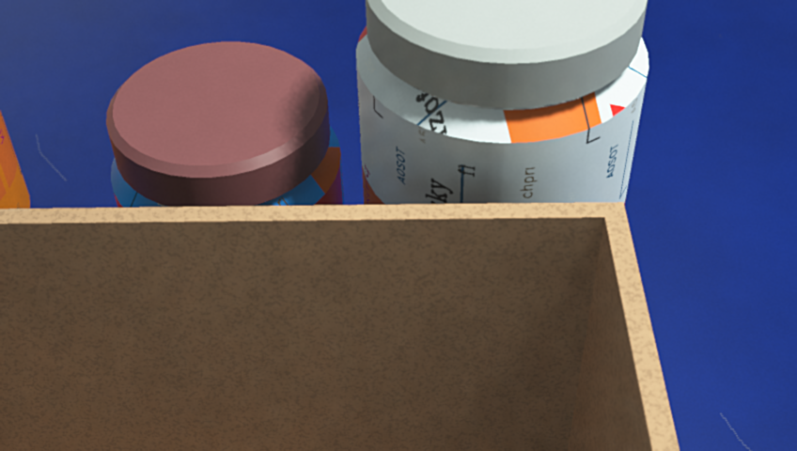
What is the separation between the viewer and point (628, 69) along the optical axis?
23.3 centimetres

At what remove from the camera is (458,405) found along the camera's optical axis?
0.842 feet

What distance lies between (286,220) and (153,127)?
6.6cm

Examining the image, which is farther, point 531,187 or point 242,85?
point 242,85

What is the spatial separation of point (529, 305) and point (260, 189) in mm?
72

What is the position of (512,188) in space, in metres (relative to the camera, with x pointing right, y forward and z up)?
(0.025, 0.229, 0.008)

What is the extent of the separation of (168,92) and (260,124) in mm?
29

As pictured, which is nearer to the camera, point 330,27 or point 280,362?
point 280,362

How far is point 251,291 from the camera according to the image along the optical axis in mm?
229

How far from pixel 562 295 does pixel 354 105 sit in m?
0.227

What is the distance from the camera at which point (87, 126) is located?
0.433 metres

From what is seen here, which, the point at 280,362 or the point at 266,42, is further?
the point at 266,42

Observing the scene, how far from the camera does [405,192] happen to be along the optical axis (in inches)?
9.50

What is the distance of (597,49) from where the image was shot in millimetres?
214

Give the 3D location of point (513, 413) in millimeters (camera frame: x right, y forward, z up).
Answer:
(28, 259, -46)

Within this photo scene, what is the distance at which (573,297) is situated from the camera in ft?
0.755

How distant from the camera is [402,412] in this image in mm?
259

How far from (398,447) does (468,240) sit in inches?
2.94

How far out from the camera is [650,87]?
0.446 metres

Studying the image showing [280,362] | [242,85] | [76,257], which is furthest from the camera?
[242,85]

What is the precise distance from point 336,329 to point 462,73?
6.4cm

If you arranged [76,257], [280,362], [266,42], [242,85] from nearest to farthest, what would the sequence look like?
1. [76,257]
2. [280,362]
3. [242,85]
4. [266,42]

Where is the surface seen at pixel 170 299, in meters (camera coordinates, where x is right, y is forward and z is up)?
(-0.049, 0.231, -0.016)
